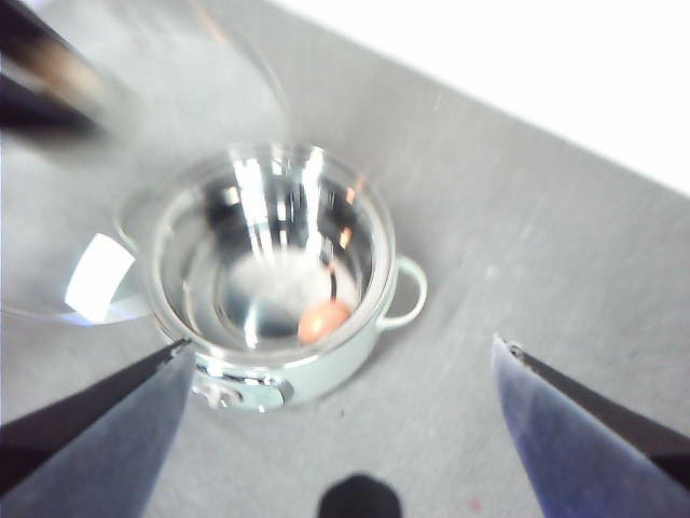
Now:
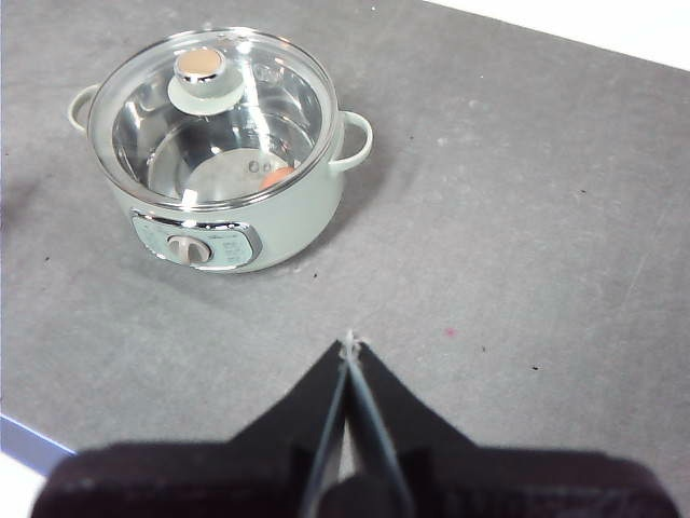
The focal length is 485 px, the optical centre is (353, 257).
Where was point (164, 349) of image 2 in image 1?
[177, 479]
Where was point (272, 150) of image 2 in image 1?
[318, 266]
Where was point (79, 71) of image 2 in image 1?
[128, 137]
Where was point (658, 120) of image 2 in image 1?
out of view
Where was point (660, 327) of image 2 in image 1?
out of view
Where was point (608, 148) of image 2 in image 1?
[664, 306]
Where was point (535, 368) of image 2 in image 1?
out of view
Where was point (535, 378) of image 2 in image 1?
out of view
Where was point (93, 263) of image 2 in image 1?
[116, 366]
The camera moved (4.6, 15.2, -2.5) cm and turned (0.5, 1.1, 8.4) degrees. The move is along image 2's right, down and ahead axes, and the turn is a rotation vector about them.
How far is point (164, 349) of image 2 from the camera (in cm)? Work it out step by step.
Match in image 1: (177, 479)
Lens distortion: small
Without the rotation = (177, 479) rotated by (-0.5, -1.1, -8.4) degrees = (201, 510)
Shift in y = 510 - 349 = 161 px
Pixels from centre = 510 - 257 = 253 px
Depth = (focal length × move down - pixels from centre × move ahead) / shift = (485 × 15.2 - 253 × (-2.5)) / 161 = (7372 - (-632.5)) / 161 = 8004.5 / 161 = 49.7 cm
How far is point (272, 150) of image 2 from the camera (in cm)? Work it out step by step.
Match in image 1: (318, 266)
Lens distortion: small
Without the rotation = (318, 266) rotated by (-0.5, -1.1, -8.4) degrees = (311, 276)
Shift in y = 276 - 150 = 126 px
Pixels from centre = 276 - 257 = 19 px
Depth = (focal length × move down - pixels from centre × move ahead) / shift = (485 × 15.2 - 19 × (-2.5)) / 126 = (7372 - (-47.5)) / 126 = 7419.5 / 126 = 58.9 cm
